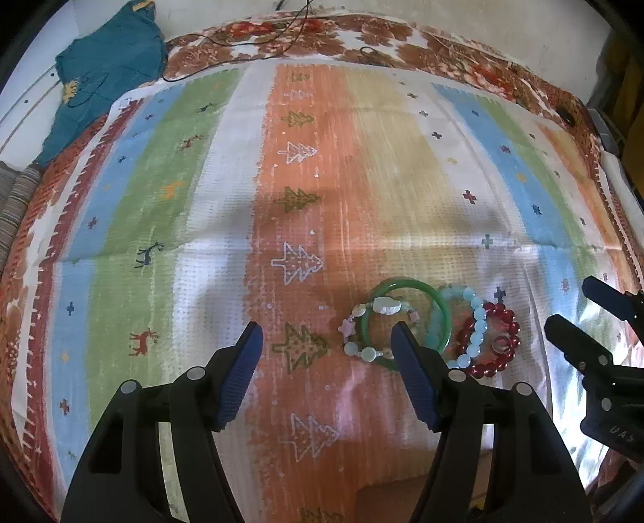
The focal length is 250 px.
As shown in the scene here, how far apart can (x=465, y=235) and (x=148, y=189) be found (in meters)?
0.352

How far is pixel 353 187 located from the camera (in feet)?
0.779

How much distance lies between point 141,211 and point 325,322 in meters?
0.227

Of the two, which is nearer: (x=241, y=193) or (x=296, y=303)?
(x=296, y=303)

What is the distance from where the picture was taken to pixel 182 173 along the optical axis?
0.765 ft

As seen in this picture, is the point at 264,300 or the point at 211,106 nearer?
the point at 264,300

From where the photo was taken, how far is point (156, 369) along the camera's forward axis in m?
0.153

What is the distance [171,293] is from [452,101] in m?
0.532

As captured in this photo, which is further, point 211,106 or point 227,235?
point 211,106

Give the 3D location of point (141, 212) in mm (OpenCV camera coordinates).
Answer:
(-202, -58, 211)

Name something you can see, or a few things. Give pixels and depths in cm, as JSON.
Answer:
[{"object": "striped cloth", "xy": [160, 225], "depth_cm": 20.4}]

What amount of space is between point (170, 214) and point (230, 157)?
92mm

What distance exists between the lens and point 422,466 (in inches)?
5.42

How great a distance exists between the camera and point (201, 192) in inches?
8.76

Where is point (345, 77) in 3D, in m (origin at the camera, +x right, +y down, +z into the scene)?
(0.033, -0.333, 0.343)

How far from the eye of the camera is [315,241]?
21.1 cm

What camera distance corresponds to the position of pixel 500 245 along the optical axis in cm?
21.9

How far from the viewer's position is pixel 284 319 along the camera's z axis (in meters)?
0.183
